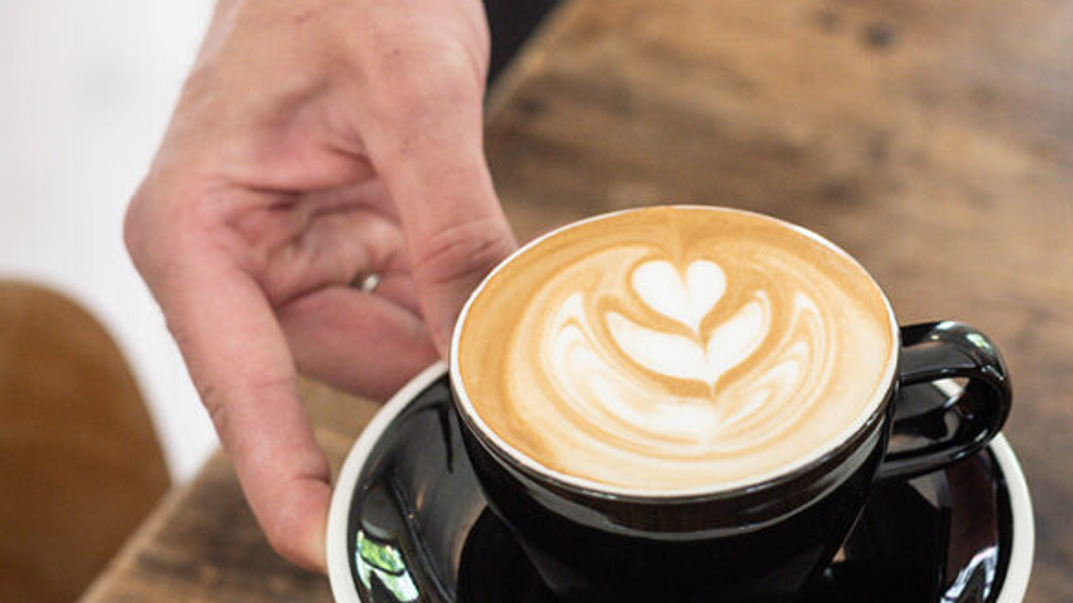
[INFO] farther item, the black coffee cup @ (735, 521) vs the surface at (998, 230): the surface at (998, 230)
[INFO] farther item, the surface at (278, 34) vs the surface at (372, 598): the surface at (278, 34)
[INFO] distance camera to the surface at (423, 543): 0.607 m
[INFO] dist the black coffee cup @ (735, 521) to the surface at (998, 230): 0.260 m
